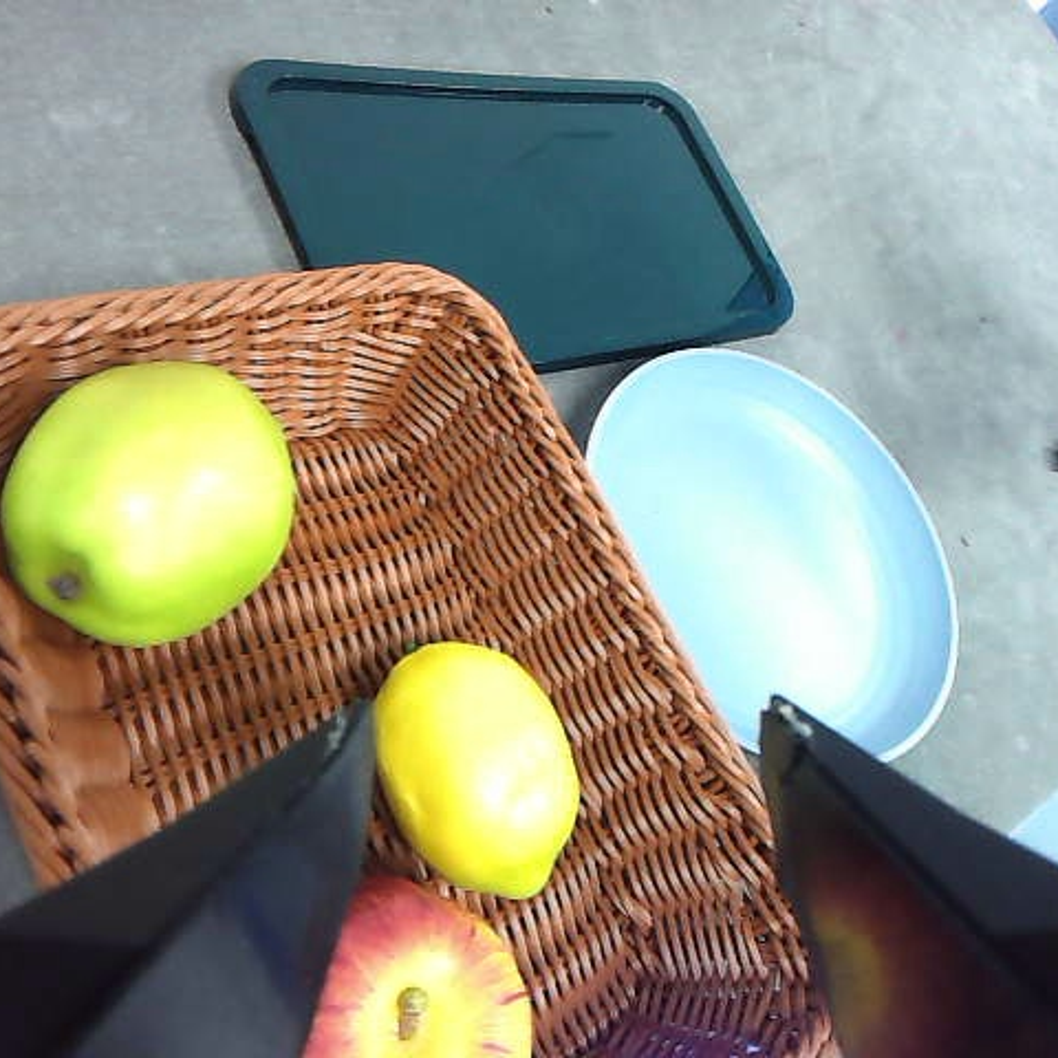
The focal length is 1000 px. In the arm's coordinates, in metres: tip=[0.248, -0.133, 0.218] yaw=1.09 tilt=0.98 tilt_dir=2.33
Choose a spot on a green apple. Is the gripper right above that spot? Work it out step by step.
Green apple: at (148, 486)
Where the gripper would land: (254, 962)
Gap right in the picture ≈ -0.059 m
Gap up in the picture ≈ 0.096 m
Picture right, in the arm's axes = (cos(yaw), sin(yaw)) = (cos(1.09), sin(1.09)) = (0.462, 0.887)
Picture up, in the arm's axes = (-sin(yaw), cos(yaw)) = (-0.887, 0.462)
Move = gap right × picture right + gap up × picture up = -0.059 × (0.462, 0.887) + 0.096 × (-0.887, 0.462) = (-0.112, -0.008) m
Target = tip + move = (0.248, -0.133) + (-0.112, -0.008) = (0.136, -0.141) m
Length of the move = √((-0.112)² + (-0.008)²) = 0.112 m
Lined up (within 0.02 m)? 0.112 ≥ 0.02, so no
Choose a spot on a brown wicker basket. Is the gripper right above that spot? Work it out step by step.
Brown wicker basket: at (452, 516)
Where the gripper would land: (254, 962)
Gap right in the picture ≈ 0.043 m
Gap up in the picture ≈ 0.152 m
Picture right, in the arm's axes = (cos(yaw), sin(yaw)) = (cos(1.09), sin(1.09)) = (0.462, 0.887)
Picture up, in the arm's axes = (-sin(yaw), cos(yaw)) = (-0.887, 0.462)
Move = gap right × picture right + gap up × picture up = 0.043 × (0.462, 0.887) + 0.152 × (-0.887, 0.462) = (-0.115, 0.108) m
Target = tip + move = (0.248, -0.133) + (-0.115, 0.108) = (0.133, -0.025) m
Length of the move = √((-0.115)² + 0.108²) = 0.158 m
Lined up (within 0.02 m)? 0.158 ≥ 0.02, so no
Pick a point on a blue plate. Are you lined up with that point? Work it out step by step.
Blue plate: at (785, 545)
Where the gripper would land: (254, 962)
Gap right in the picture ≈ 0.215 m
Gap up in the picture ≈ 0.195 m
Picture right, in the arm's axes = (cos(yaw), sin(yaw)) = (cos(1.09), sin(1.09)) = (0.462, 0.887)
Picture up, in the arm's axes = (-sin(yaw), cos(yaw)) = (-0.887, 0.462)
Move = gap right × picture right + gap up × picture up = 0.215 × (0.462, 0.887) + 0.195 × (-0.887, 0.462) = (-0.074, 0.281) m
Target = tip + move = (0.248, -0.133) + (-0.074, 0.281) = (0.174, 0.148) m
Length of the move = √((-0.074)² + 0.281²) = 0.291 m
Lined up (within 0.02 m)? 0.291 ≥ 0.02, so no
